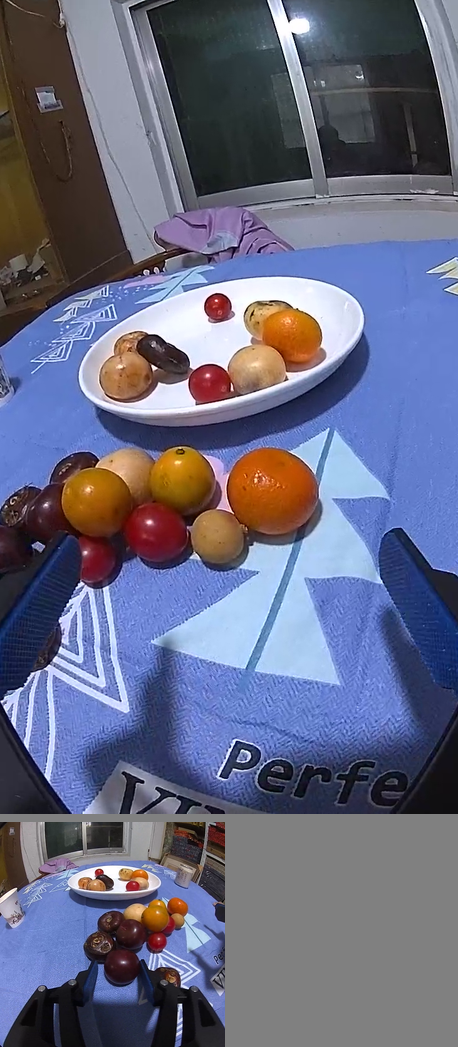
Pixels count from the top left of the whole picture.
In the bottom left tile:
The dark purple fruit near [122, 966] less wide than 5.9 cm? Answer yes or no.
Yes.
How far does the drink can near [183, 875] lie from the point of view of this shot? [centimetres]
Approximately 29.6 cm.
